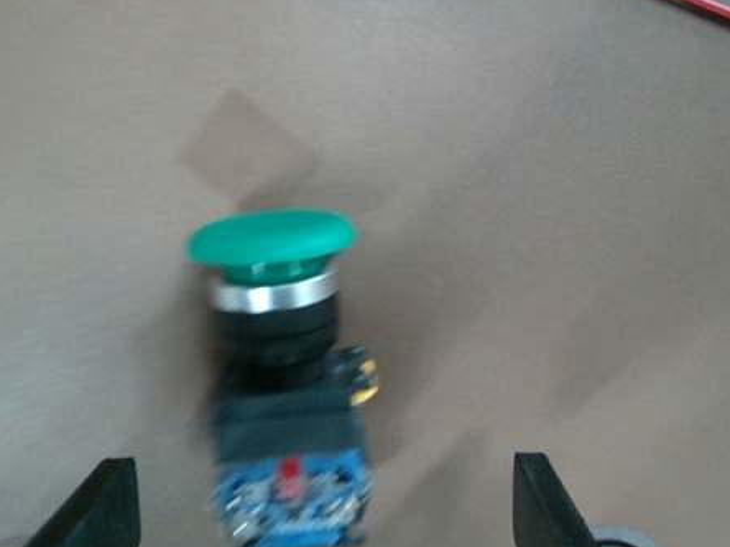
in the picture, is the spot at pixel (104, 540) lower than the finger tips yes
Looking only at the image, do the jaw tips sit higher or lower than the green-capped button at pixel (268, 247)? lower
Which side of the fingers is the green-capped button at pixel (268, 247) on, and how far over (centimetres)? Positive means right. -1.2
